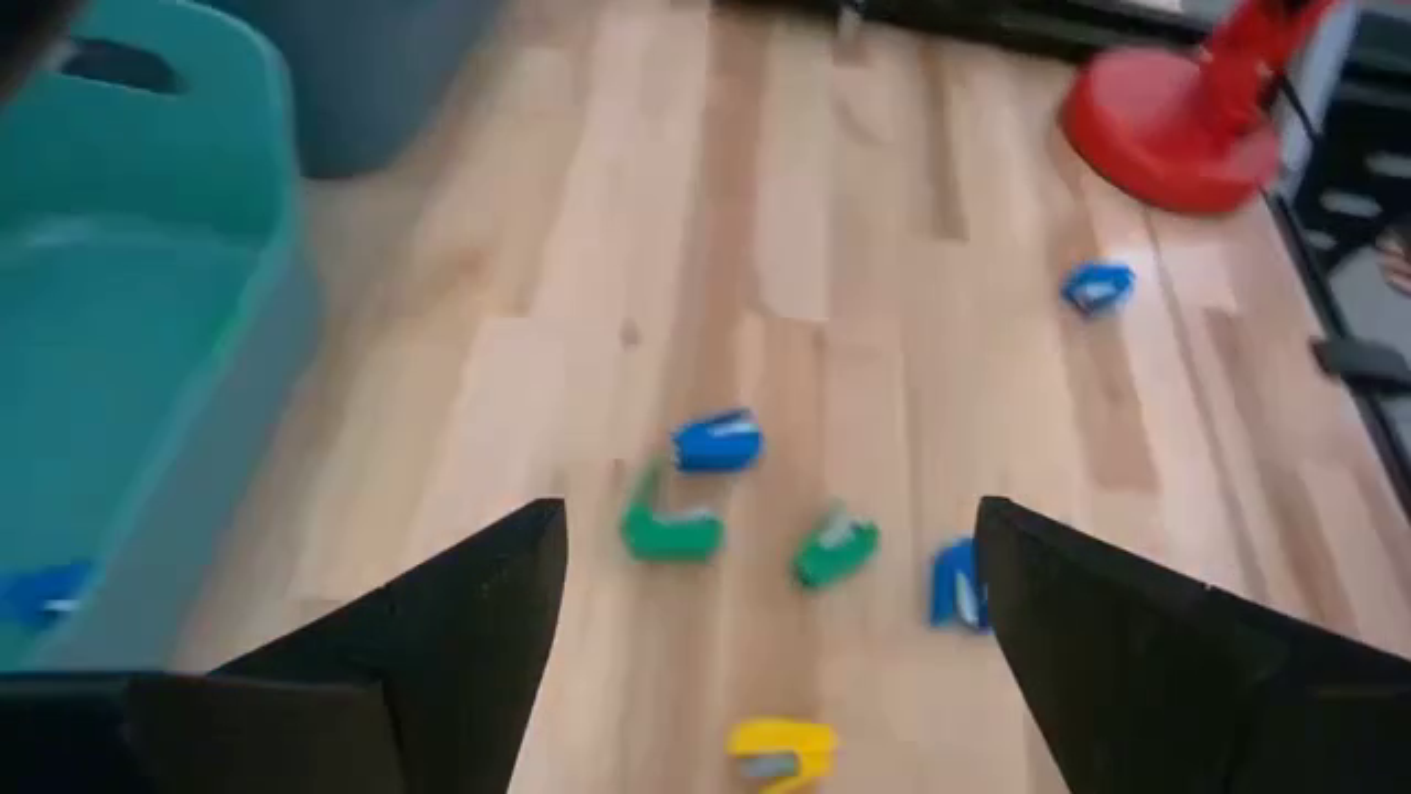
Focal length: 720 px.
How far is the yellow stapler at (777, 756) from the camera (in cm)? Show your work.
Real size ≈ 3.7 cm
Opposite edges: (733, 756), (832, 756)
Size in the image = 832 - 733 = 99 px
Depth = focal length · real size / size in the image = 720 · 3.7 / 99 = 26.9 cm
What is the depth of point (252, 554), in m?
0.280
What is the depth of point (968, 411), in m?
0.369
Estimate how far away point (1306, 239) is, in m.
0.484
